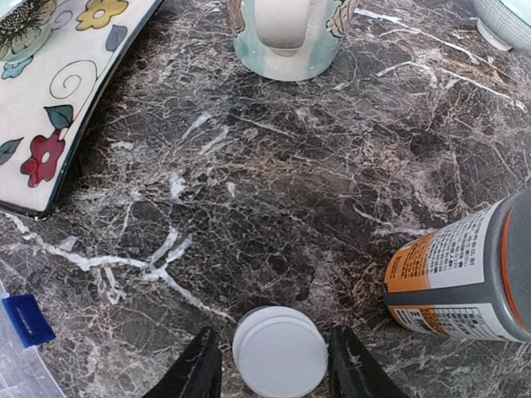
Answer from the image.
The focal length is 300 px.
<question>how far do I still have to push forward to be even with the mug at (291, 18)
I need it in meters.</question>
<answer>approximately 0.037 m</answer>
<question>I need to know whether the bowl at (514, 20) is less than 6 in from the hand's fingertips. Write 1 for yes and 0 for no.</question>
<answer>0</answer>
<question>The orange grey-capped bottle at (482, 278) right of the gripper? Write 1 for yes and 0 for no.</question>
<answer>1</answer>
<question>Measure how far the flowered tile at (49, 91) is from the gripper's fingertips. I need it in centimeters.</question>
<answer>approximately 21.7 cm</answer>
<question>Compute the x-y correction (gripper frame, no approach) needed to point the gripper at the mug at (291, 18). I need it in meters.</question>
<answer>right: 0.005 m, up: 0.098 m</answer>
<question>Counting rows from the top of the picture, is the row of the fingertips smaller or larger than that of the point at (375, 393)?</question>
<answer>smaller</answer>
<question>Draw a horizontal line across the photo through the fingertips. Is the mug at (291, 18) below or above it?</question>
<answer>above</answer>
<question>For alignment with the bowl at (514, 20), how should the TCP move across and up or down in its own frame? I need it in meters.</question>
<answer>right: 0.218 m, up: 0.144 m</answer>
